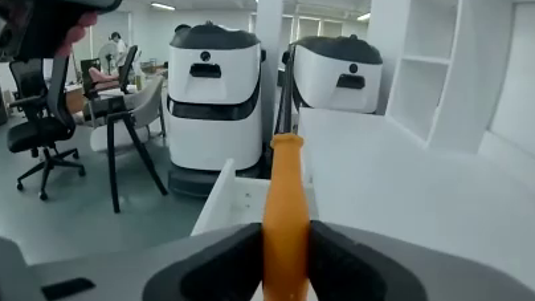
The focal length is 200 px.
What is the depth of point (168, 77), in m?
1.02
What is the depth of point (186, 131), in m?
1.07
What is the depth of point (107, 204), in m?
1.03
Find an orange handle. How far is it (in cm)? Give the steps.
Position in the image: (285, 222)
Opposite edges: (262, 224), (309, 224)
Apparent size = 309 − 262 = 47 px
Actual size ≈ 2.5 cm
Distance from the camera = focal length × actual size / apparent size = 200 × 2.5 / 47 = 10.6 cm
